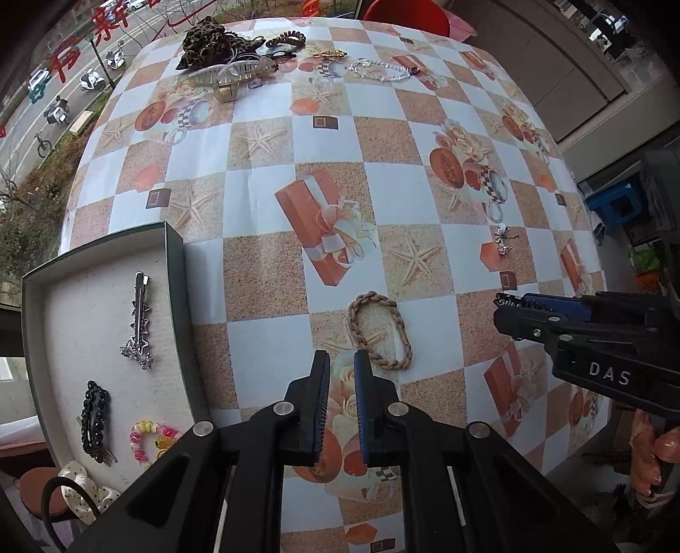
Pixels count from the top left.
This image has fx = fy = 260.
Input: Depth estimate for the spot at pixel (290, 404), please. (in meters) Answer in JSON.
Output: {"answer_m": 0.079}
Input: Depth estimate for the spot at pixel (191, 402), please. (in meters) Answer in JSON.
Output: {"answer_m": 0.142}
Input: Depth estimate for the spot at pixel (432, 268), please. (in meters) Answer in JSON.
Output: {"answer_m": 0.224}
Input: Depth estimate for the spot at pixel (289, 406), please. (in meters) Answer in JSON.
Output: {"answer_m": 0.078}
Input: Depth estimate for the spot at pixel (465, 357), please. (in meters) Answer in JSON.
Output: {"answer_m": 0.216}
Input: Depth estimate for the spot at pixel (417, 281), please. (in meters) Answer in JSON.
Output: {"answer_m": 0.219}
